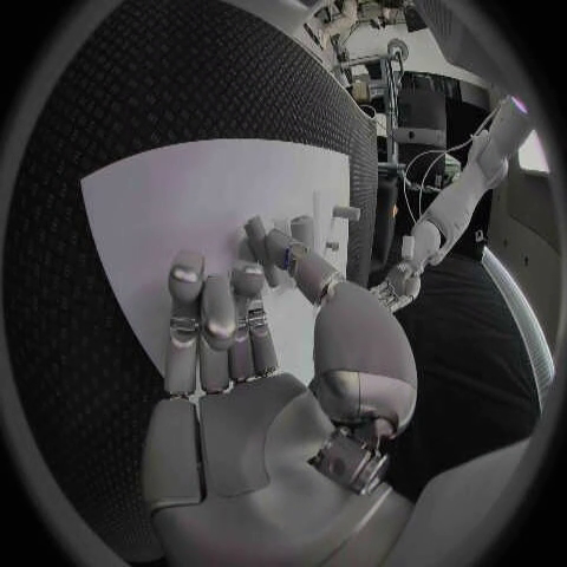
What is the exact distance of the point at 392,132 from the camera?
2.121 feet

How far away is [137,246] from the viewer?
7.5 centimetres

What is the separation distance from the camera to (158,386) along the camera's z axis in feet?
0.332

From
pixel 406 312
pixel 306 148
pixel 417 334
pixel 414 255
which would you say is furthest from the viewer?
pixel 406 312

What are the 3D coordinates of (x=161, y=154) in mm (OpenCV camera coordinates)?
(-76, -67, 72)

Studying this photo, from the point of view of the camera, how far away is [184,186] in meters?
0.090

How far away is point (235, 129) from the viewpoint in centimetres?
10.8

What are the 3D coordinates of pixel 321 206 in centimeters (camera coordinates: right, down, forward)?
(6.3, -9.2, 22.1)

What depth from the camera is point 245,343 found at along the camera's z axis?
10.0 cm

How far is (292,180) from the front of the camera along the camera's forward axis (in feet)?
0.548

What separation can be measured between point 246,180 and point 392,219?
1398 millimetres

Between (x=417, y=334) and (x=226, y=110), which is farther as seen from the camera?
(x=417, y=334)

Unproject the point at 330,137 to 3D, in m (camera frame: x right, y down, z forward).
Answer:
(0.087, -0.199, 0.220)

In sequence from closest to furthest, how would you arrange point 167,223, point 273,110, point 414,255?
1. point 167,223
2. point 273,110
3. point 414,255

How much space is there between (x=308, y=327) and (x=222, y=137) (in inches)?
9.87

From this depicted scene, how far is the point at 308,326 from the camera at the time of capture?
27.2 centimetres

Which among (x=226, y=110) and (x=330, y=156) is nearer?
(x=226, y=110)

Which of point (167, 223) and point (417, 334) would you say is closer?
point (167, 223)

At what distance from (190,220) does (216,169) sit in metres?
0.037

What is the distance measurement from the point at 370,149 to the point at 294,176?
454 mm

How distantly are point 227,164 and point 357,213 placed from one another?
7.73 inches

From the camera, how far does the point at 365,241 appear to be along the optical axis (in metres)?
0.497
